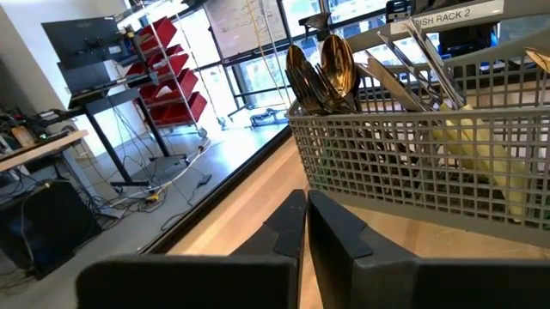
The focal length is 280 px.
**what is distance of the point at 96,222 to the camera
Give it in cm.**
215.0

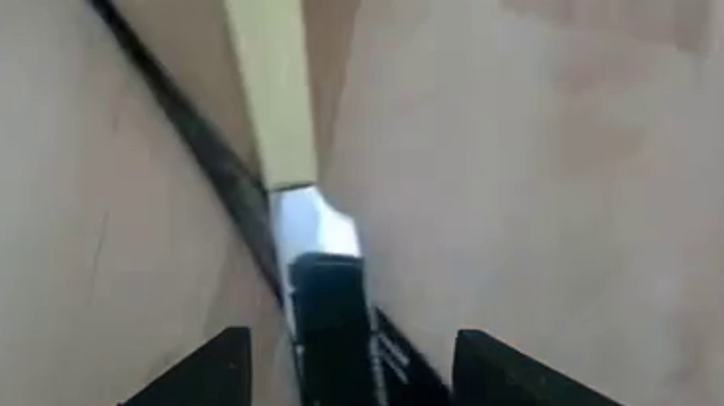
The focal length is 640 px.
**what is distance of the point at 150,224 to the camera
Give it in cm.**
12.5

